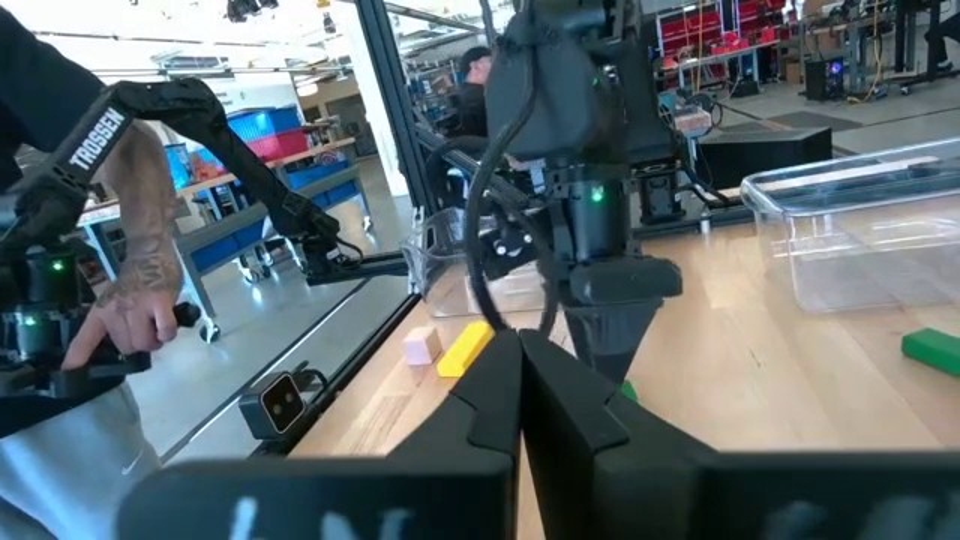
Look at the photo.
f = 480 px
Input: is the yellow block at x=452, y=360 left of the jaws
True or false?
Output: true
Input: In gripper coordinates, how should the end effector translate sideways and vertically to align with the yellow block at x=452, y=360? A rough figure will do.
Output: 35 millimeters left and 201 millimeters down
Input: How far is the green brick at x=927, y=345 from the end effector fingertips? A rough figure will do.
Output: 374 millimeters
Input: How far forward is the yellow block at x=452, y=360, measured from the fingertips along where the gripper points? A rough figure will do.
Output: 318 millimeters
